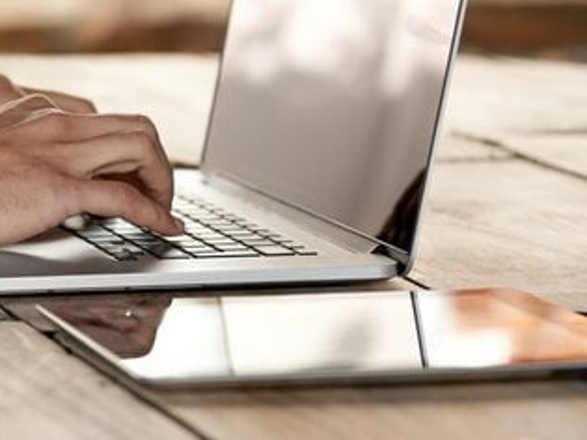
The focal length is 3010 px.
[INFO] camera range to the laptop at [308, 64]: 1.60 m.
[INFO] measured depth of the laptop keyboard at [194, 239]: 1.48 m.
